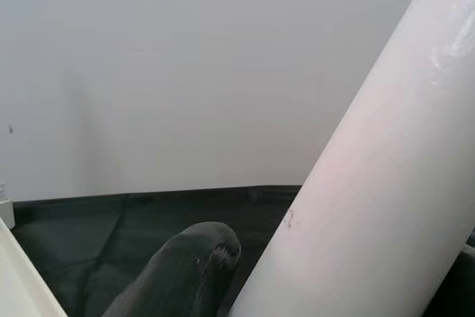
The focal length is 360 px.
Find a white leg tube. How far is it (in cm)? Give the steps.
Location: (380, 219)
Endpoints: (313, 170), (456, 255)
Size in the image = √((456 - 313)² + (255 - 170)²) = 166 px
Real size ≈ 3.1 cm
Distance from the camera = focal length · real size / size in the image = 360 · 3.1 / 166 = 6.7 cm
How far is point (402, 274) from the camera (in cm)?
6.2
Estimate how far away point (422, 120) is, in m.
0.061
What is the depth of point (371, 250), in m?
0.062
